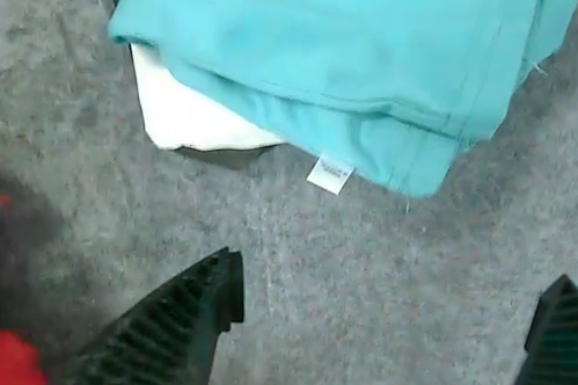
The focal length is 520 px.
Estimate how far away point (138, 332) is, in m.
0.102
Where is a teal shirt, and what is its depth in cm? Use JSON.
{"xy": [364, 29], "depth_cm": 20.8}
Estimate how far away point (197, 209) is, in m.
0.272
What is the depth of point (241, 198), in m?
0.273
